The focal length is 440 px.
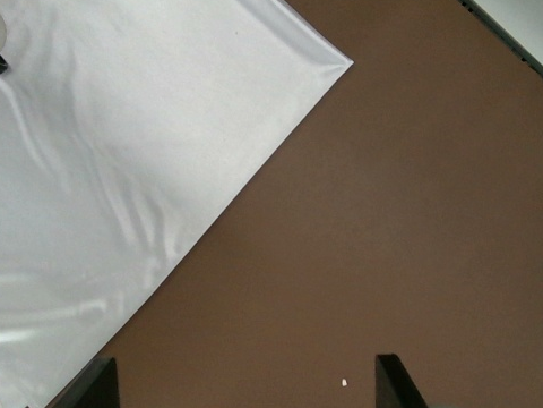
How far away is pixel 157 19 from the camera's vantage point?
608 millimetres

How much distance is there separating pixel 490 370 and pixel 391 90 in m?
0.44

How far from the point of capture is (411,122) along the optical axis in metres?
0.62

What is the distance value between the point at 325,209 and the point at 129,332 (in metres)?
0.34

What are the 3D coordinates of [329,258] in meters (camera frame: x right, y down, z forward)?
(0.084, 0.079, 0.634)

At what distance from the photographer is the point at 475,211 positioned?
634 millimetres

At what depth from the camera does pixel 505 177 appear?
2.074 feet

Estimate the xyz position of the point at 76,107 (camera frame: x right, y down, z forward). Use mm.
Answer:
(-274, -136, 614)

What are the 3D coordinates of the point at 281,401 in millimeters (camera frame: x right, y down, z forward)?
(14, 292, 646)

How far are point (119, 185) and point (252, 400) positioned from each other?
36.9 centimetres

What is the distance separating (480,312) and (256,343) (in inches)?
13.19

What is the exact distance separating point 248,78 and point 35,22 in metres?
0.30

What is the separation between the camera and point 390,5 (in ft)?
2.01

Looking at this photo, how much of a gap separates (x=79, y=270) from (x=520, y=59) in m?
0.70

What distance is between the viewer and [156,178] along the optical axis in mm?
622

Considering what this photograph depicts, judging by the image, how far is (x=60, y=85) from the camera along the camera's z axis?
611mm

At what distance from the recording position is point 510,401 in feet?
2.14

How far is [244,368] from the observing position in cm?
64.2
